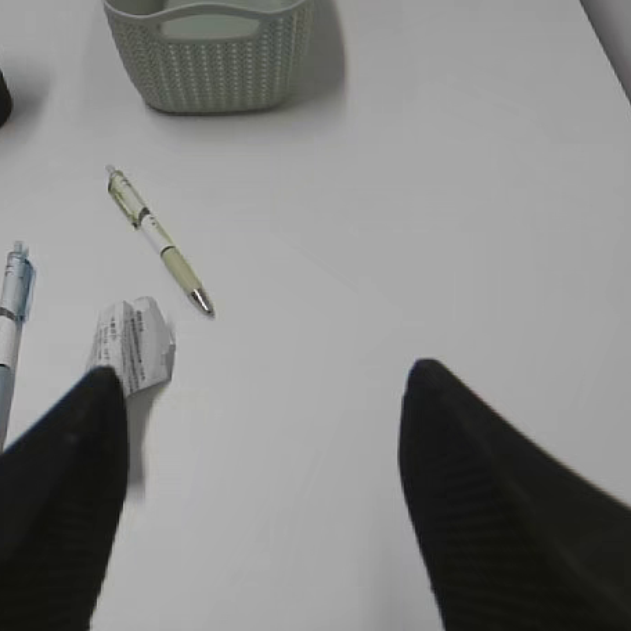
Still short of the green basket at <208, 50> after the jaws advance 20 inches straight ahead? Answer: No
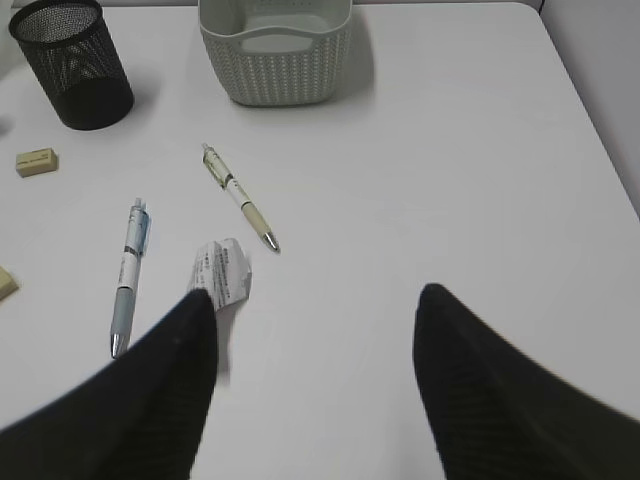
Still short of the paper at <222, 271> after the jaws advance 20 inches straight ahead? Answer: No
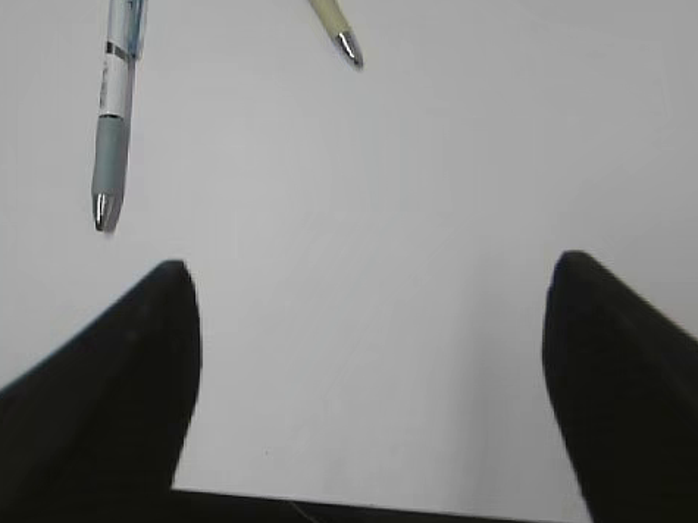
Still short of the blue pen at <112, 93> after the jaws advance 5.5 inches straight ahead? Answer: Yes
